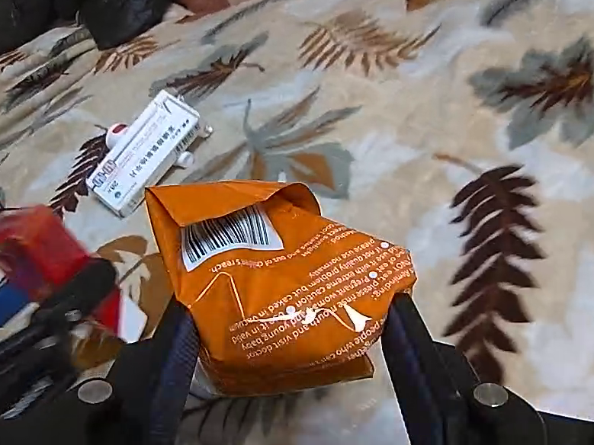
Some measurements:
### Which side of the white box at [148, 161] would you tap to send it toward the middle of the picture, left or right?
left

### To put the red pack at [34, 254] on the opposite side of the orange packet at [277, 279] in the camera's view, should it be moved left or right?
right

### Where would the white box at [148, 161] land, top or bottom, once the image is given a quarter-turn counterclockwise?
bottom

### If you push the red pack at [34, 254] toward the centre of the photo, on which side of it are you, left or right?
left

